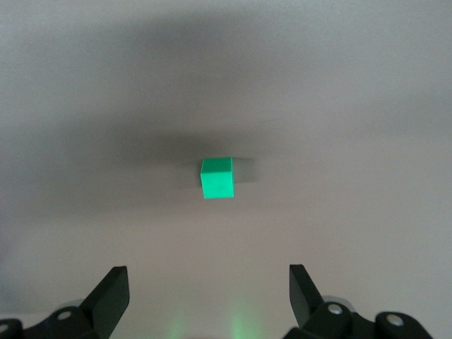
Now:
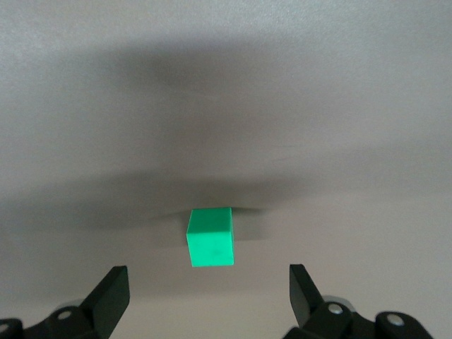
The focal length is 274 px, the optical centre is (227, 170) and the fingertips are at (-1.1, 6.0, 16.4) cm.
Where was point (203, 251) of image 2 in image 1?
[211, 186]
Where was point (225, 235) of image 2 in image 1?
[229, 172]
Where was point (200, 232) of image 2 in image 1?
[210, 171]
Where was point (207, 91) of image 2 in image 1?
[208, 59]
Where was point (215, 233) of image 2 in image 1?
[220, 173]
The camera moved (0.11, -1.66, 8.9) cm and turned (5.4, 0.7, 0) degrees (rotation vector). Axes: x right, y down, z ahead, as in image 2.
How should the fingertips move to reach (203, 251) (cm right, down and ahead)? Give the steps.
In image 1: (211, 186)
Lens distortion: small
With the camera's turn undone = (211, 186) rotated by (-5.4, -0.7, 0) degrees = (207, 212)
Disparity in y = 212 - 251 = -39 px
Pixels from centre = 212 - 170 = 42 px
Depth = (focal length · move down - pixels from centre · move ahead) / disparity = (274 · (-1.66) - 42 · 8.9) / (-39) = (-454.84 - 373.8) / (-39) = -828.64 / (-39) = 21.2 cm
Right of the camera = (x - centre x) · depth / focal length = (203 - 227) · 21.2 / 274 = -1.9 cm
Down from the camera = (y - centre y) · depth / focal length = (251 - 170) · 21.2 / 274 = 6.3 cm
Offset = (right, down, depth) - fingertips = (-1.9, 6.3, 21.2) - (-1.1, 6.0, 16.4) = (-0.8, 0.3, 4.8) cm
Between the fingers? no
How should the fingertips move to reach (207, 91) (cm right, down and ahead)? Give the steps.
In image 1: (208, 59)
Lens distortion: small
With the camera's turn undone = (208, 59) rotated by (-5.4, -0.7, 0) degrees = (205, 88)
Disparity in y = 88 - 91 = -3 px, too small to triangulate
Estimated depth ≈ 19.8 cm
Right of the camera = (x - centre x) · depth / focal length = (207 - 227) · 19.8 / 274 = -1.4 cm
Down from the camera = (y - centre y) · depth / focal length = (91 - 170) · 19.8 / 274 = -5.7 cm
Offset = (right, down, depth) - fingertips = (-1.4, -5.7, 19.8) - (-1.1, 6.0, 16.4) = (-0.3, -11.7, 3.4) cm
Between the fingers? no
